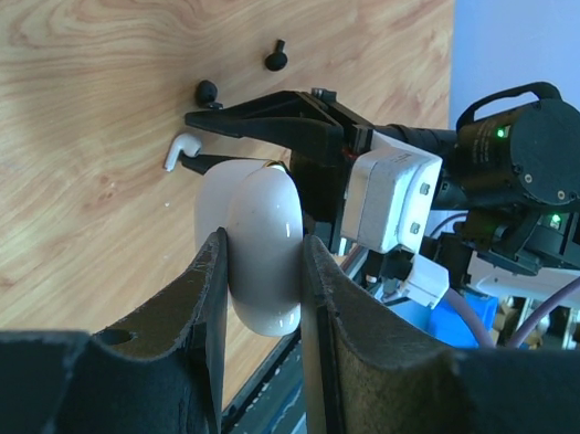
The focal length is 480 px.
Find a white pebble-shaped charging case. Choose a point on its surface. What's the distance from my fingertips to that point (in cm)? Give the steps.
Where the fingertips would meet: pixel (266, 243), depth ~ 14.9 cm
White pebble-shaped charging case: pixel (256, 250), depth ~ 13.3 cm
Forward = object depth - fingertip depth = 13.3 - 14.9 = -1.6 cm
Right of the fingertips ~ -0.3 cm
Down from the fingertips ~ 0.0 cm
Straight-line distance = sqrt(forward**2 + right**2 + down**2) = sqrt((-1.6)**2 + (-0.3)**2 + 0.0**2) = 1.6 cm
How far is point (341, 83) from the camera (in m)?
0.513
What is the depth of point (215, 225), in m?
0.162
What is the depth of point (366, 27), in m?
0.534
